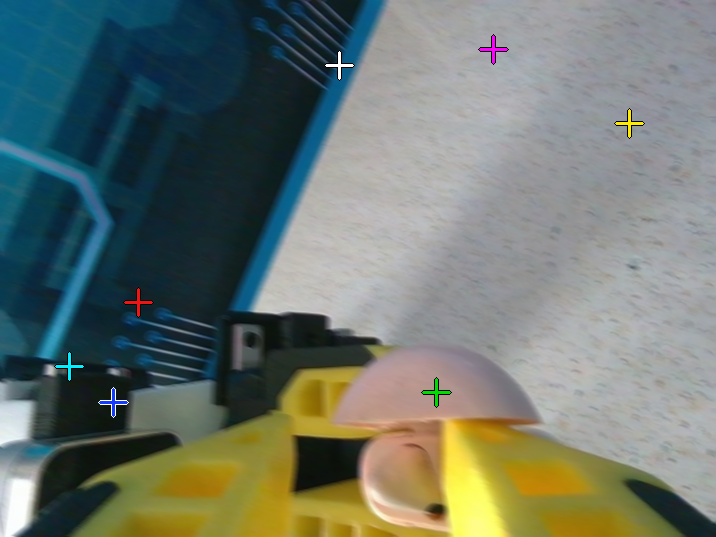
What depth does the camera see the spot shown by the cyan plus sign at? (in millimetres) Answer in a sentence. The camera is separated from the spot shown by the cyan plus sign by 120 mm.
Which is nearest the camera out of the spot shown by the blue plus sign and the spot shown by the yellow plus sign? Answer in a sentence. For the spot shown by the blue plus sign versus the spot shown by the yellow plus sign, closer to the camera is the spot shown by the blue plus sign.
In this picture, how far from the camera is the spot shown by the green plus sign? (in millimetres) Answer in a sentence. As far as I can tell, the spot shown by the green plus sign is 86 mm from the camera.
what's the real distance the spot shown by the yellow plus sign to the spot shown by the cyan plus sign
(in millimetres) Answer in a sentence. A string stretched from the spot shown by the yellow plus sign to the spot shown by the cyan plus sign would measure 379 mm.
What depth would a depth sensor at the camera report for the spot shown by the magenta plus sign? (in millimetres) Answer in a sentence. The spot shown by the magenta plus sign has a depth from the camera of 459 mm.
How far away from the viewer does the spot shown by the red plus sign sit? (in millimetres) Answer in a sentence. The spot shown by the red plus sign appears at a camera distance of 624 mm.
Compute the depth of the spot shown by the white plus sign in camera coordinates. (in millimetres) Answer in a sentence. The spot shown by the white plus sign is at a depth of 717 mm.
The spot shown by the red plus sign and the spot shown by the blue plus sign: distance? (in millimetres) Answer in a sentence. Measured point to point, the spot shown by the red plus sign and the spot shown by the blue plus sign are 560 mm apart.
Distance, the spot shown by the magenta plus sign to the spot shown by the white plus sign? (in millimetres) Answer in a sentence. As the crow flies, the spot shown by the magenta plus sign to the spot shown by the white plus sign is 330 mm.
